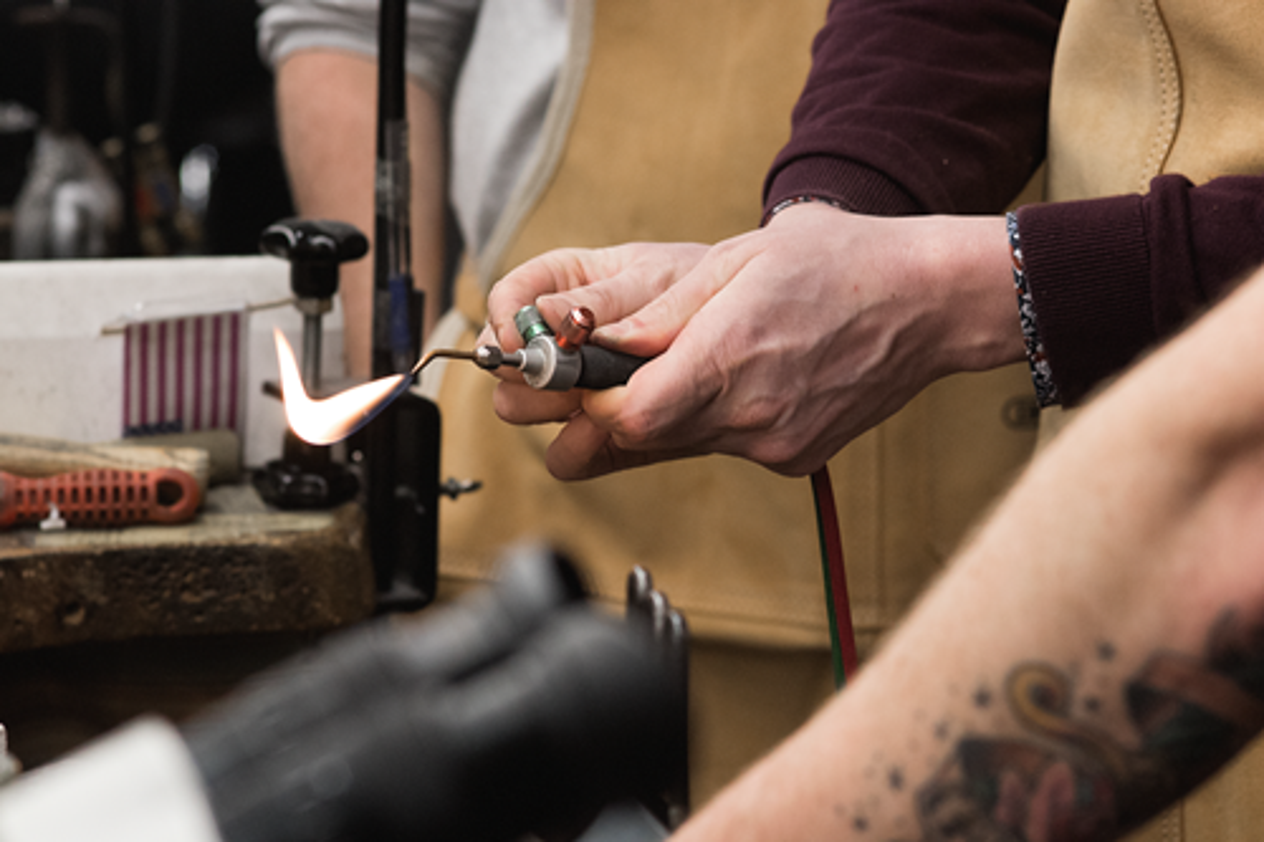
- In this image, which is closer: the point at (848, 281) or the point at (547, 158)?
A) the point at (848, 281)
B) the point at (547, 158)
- A) the point at (848, 281)
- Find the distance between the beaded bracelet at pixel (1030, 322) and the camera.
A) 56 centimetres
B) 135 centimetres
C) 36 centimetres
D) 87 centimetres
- A) 56 centimetres
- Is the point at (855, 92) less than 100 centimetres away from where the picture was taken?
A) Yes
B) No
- A) Yes
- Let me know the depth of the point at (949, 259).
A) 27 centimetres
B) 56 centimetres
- B) 56 centimetres
